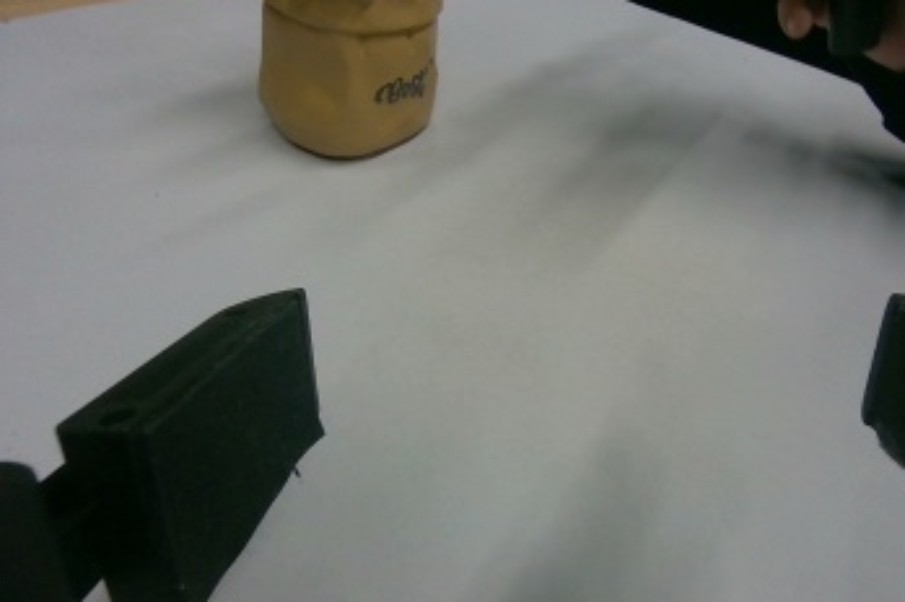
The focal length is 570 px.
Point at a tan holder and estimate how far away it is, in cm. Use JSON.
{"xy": [348, 73], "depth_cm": 23.9}
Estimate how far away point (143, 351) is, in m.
0.176
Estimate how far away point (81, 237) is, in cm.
20.5
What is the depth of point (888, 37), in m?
0.279
